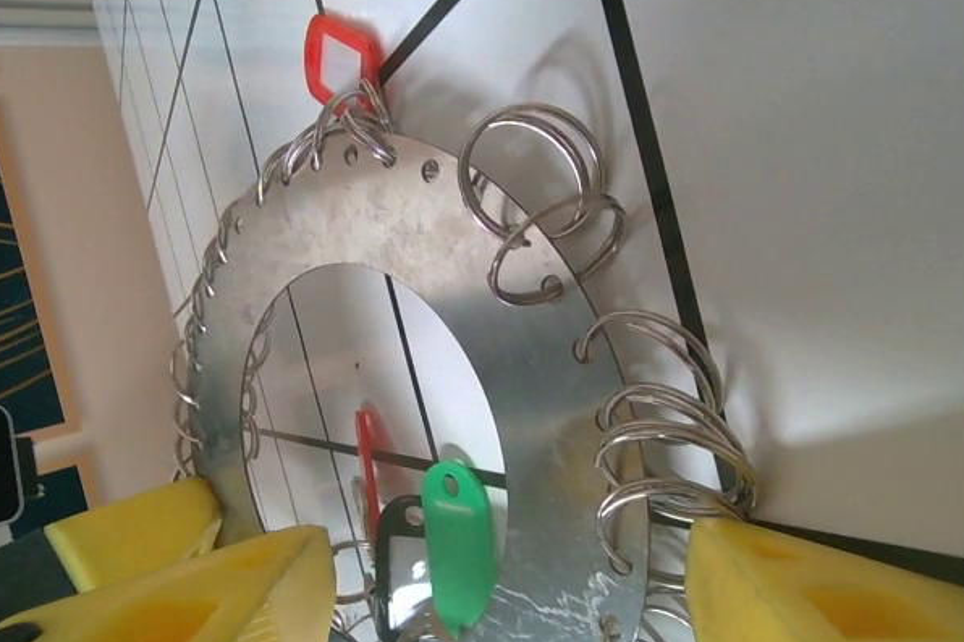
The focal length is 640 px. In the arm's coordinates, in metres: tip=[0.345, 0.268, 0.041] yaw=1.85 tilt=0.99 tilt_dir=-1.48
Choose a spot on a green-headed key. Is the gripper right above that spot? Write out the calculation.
Green-headed key: at (456, 545)
Going straight down, the gripper lands at: (617, 505)
Gap right in the image ≈ -0.052 m
Gap up in the image ≈ -0.039 m
Image right, in the arm's axes = (cos(yaw), sin(yaw)) = (cos(1.85), sin(1.85)) = (-0.276, 0.961)
Image up, in the arm's axes = (-sin(yaw), cos(yaw)) = (-0.961, -0.276)
Move = gap right × image right + gap up × image up = -0.052 × (-0.276, 0.961) + (-0.039) × (-0.961, -0.276) = (0.052, -0.039) m
Target = tip + move = (0.345, 0.268) + (0.052, -0.039) = (0.397, 0.229) m
Length of the move = √(0.052² + (-0.039)²) = 0.065 m
Lined up (within 0.02 m)? 0.065 ≥ 0.02, so no
